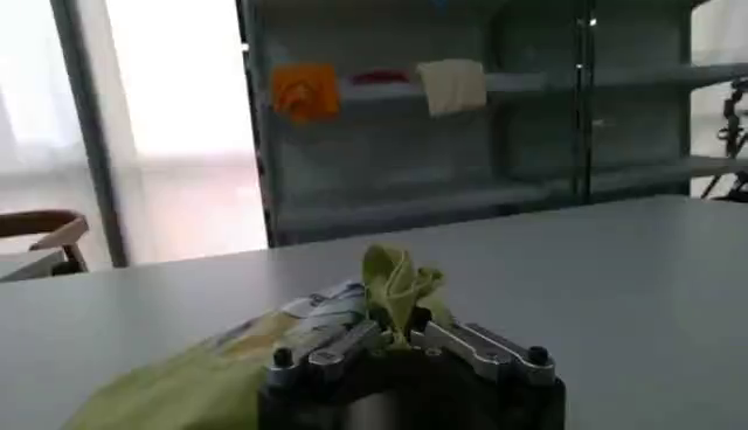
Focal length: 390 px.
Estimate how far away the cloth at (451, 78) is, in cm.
116.2
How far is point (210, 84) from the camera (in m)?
1.540
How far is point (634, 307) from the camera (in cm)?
32.8
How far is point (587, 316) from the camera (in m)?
0.321
